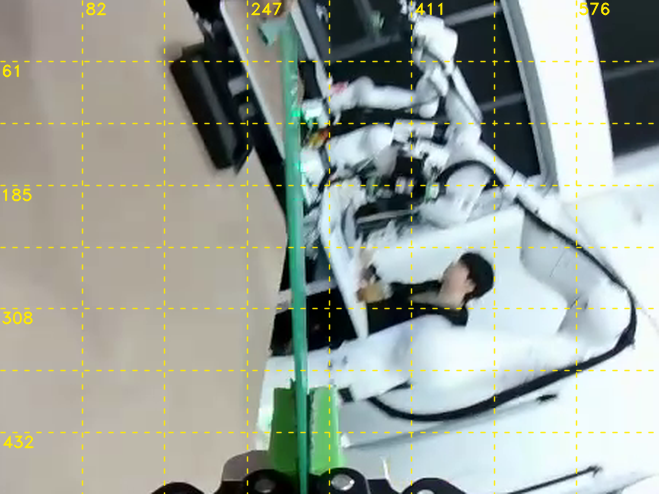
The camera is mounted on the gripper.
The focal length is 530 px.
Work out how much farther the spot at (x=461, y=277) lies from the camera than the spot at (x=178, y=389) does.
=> 2.36 m
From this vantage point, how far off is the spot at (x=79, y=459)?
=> 0.29 m
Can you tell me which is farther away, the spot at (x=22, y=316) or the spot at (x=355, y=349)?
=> The spot at (x=355, y=349)
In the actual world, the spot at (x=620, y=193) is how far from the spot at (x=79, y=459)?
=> 5.21 m
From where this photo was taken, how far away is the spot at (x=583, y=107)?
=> 4.44 m
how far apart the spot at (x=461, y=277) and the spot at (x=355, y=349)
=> 1.97 m
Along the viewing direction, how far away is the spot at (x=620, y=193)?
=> 4.54 m
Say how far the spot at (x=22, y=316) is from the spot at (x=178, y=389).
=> 0.19 m
